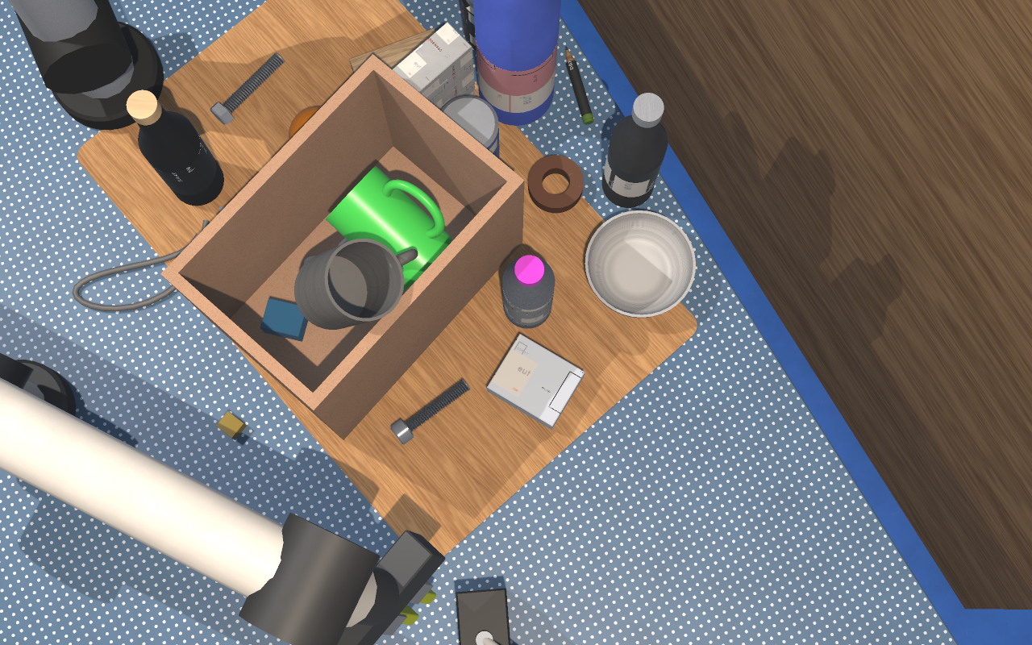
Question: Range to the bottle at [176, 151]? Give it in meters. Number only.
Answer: 1.33

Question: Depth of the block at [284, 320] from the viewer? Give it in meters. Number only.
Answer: 1.41

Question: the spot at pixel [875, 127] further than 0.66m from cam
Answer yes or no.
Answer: yes

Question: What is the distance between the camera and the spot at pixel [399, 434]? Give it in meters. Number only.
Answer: 1.39

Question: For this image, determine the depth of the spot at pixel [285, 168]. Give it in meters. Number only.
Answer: 1.27

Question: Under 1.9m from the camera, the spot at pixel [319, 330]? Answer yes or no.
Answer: yes

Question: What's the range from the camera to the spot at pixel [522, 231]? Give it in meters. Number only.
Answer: 1.42

